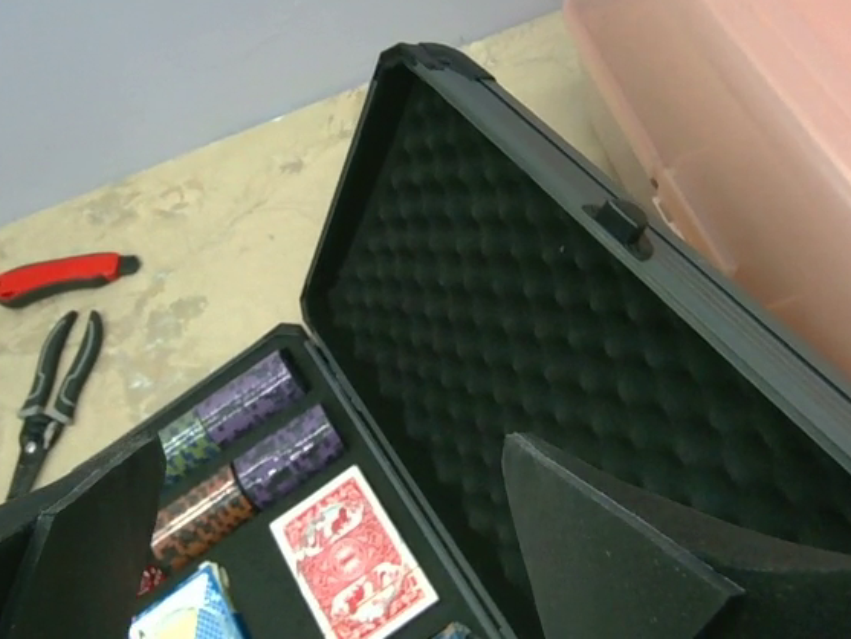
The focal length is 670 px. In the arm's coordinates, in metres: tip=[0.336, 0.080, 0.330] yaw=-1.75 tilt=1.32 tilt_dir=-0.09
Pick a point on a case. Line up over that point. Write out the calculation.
Case: at (518, 311)
Spot straight below the gripper: (494, 592)
Error right in the image ≈ 0.040 m
Error up in the image ≈ 0.116 m
Image right, in the arm's axes = (cos(yaw), sin(yaw)) = (cos(-1.75), sin(-1.75)) = (-0.178, -0.984)
Image up, in the arm's axes = (-sin(yaw), cos(yaw)) = (0.984, -0.178)
Move = error right * image right + error up * image up = 0.040 * (-0.178, -0.984) + 0.116 * (0.984, -0.178) = (0.107, -0.060) m
Goal = tip + move = (0.336, 0.080) + (0.107, -0.060) = (0.443, 0.020) m
Length of the move = sqrt(0.107^2 + (-0.060)^2) = 0.123 m
Lined up already (within 0.02 m)? 0.123 >= 0.02, so no
